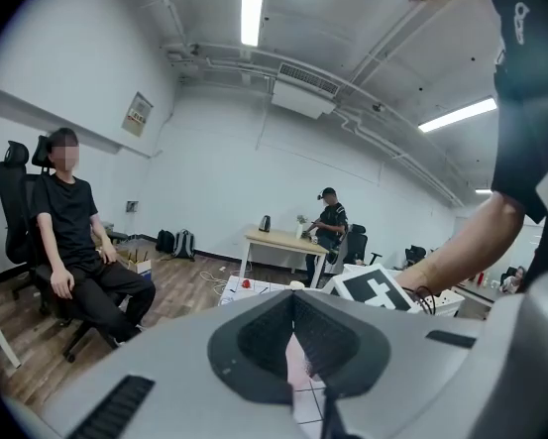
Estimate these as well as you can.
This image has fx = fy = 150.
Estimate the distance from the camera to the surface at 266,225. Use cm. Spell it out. Two hundred three centimetres
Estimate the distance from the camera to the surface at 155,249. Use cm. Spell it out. Two hundred eleven centimetres
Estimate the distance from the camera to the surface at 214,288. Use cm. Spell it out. One hundred sixty-seven centimetres
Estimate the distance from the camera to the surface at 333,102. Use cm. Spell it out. One hundred eighty-five centimetres
